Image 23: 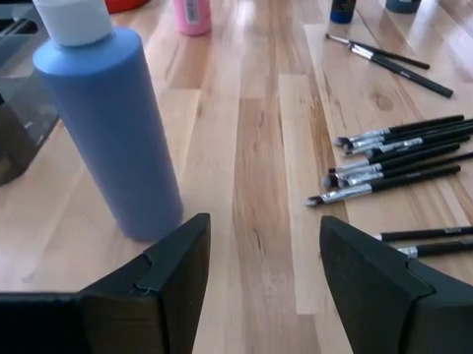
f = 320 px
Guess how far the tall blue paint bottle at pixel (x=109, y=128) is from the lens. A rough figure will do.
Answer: 16 cm
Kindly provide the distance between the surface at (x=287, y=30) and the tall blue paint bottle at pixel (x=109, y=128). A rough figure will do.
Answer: 38 cm
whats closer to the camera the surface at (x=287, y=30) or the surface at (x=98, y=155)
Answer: The surface at (x=98, y=155)
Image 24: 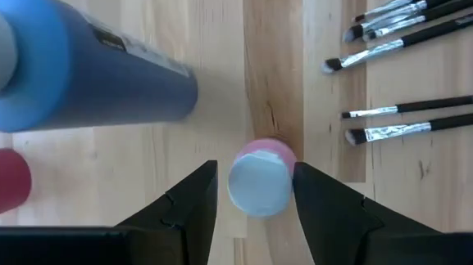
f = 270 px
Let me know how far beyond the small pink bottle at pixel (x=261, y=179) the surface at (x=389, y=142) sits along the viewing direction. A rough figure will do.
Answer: 9 cm
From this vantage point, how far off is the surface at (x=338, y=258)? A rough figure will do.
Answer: 7 cm
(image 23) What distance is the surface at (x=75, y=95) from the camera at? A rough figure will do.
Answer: 14 cm
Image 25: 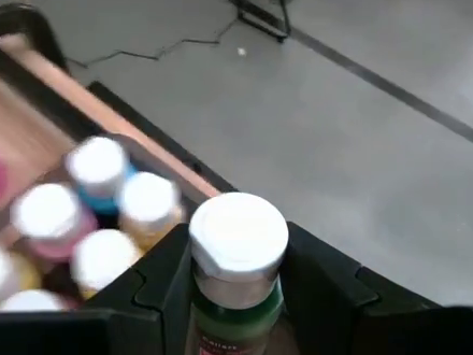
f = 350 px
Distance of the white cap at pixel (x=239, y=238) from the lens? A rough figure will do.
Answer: 9 cm
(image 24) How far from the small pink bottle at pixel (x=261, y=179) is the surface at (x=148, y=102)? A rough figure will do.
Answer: 7 cm
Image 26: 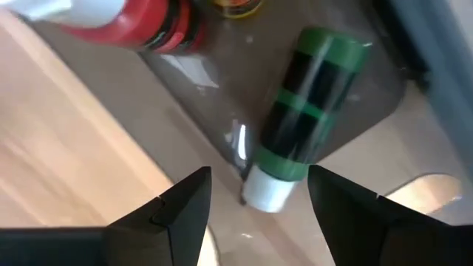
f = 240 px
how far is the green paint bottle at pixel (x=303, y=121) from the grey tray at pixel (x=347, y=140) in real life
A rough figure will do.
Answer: 5 cm
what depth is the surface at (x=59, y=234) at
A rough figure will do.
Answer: 3 cm
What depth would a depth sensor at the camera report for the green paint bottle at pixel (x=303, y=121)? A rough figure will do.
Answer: 13 cm
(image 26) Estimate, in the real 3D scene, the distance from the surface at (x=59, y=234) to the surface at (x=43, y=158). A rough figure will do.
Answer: 18 cm
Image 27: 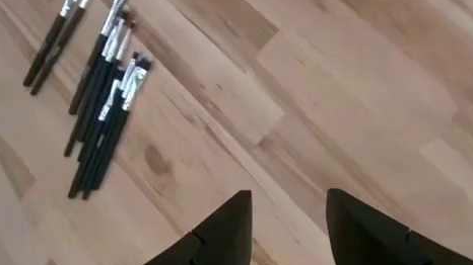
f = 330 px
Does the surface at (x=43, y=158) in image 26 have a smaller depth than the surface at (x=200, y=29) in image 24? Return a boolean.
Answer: True
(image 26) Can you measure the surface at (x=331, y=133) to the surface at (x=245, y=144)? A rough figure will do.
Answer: 6 cm
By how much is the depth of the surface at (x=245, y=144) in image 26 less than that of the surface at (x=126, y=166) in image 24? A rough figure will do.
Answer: 7 cm
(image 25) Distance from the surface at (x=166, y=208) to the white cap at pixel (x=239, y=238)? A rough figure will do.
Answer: 8 cm
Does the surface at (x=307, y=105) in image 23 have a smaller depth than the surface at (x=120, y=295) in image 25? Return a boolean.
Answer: False
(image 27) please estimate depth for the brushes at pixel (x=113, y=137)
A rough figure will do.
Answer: 31 cm
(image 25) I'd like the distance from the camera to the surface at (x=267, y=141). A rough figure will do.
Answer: 139 cm
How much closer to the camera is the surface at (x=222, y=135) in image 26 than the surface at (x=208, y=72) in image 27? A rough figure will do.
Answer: 12 cm
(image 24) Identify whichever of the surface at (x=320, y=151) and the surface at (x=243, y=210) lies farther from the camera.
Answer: The surface at (x=320, y=151)
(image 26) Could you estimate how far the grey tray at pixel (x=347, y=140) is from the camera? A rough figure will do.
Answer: 16 cm
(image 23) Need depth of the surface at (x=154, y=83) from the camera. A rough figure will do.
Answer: 38 cm
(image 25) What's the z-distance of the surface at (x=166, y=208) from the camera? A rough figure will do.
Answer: 16 cm
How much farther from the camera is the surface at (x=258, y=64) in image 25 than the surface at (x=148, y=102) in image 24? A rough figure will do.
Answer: 145 cm
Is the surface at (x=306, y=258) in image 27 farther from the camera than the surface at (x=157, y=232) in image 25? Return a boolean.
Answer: True
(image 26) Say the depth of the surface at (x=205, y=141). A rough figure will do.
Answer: 16 cm
